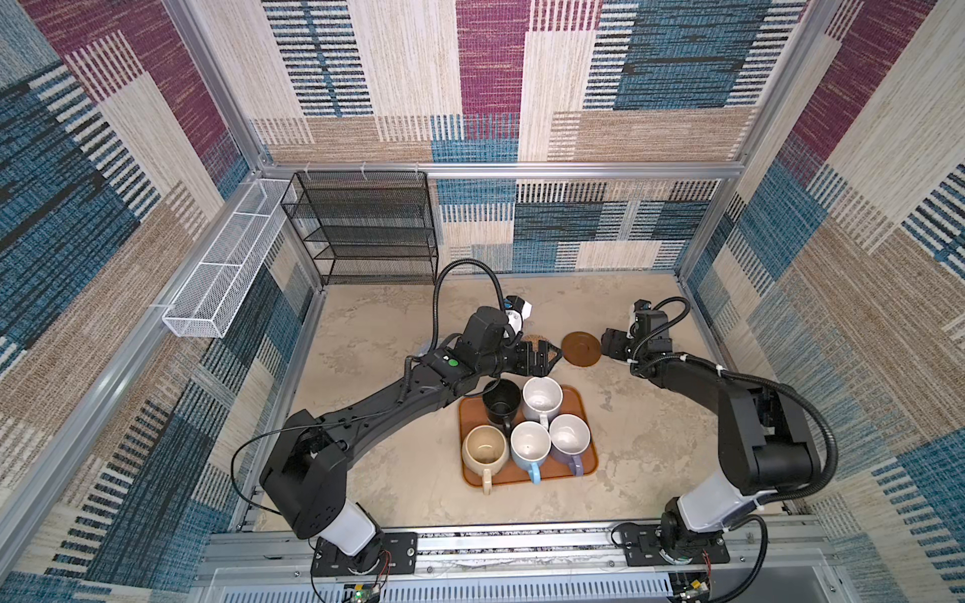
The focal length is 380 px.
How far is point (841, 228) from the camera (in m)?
0.703
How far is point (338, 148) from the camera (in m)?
0.922
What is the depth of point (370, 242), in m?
1.160
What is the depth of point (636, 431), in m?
0.903
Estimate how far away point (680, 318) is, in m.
0.752
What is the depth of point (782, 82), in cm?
80.6
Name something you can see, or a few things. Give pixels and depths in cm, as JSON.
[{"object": "beige ceramic mug", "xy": [486, 448], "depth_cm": 86.6}, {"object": "brown plastic serving tray", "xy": [509, 437], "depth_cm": 78.8}, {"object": "white mug blue handle", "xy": [531, 440], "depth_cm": 83.3}, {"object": "white mug purple handle", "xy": [570, 434], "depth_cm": 86.6}, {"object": "black wire shelf rack", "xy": [358, 228], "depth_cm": 111.5}]
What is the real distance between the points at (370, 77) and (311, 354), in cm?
70.6
